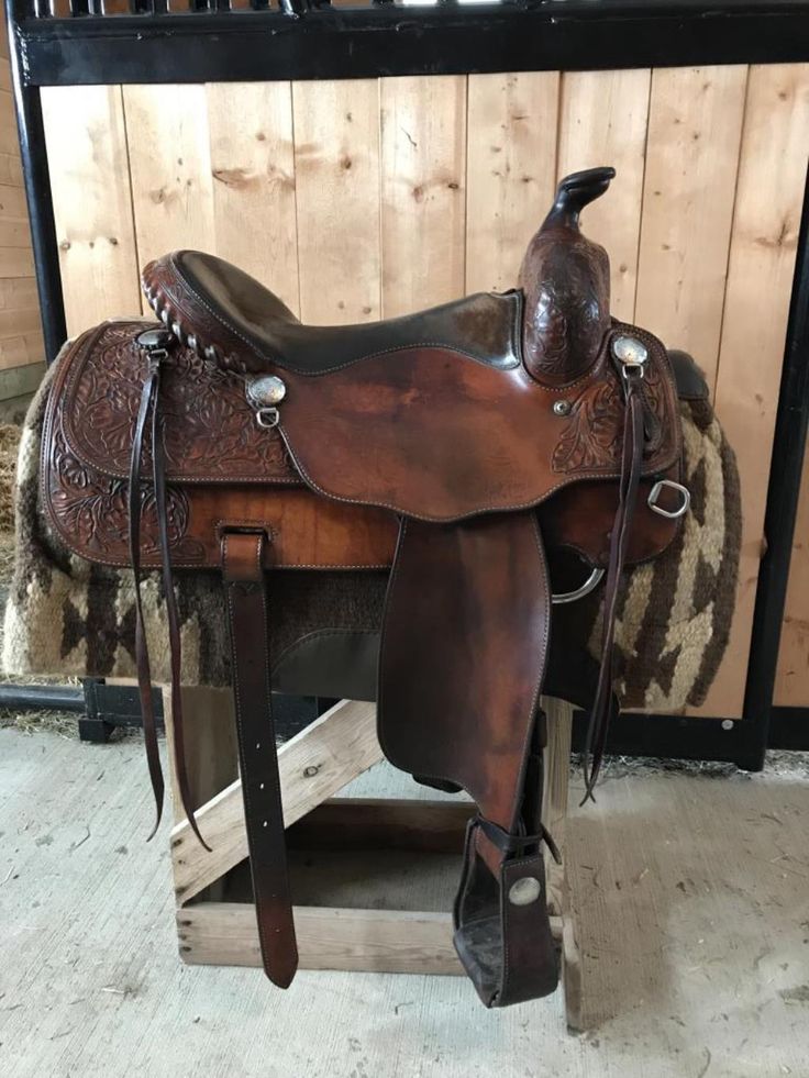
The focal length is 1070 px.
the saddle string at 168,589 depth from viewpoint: 114.4 cm.
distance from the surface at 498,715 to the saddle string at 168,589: 37.6 cm.
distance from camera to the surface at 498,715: 113.6 cm.
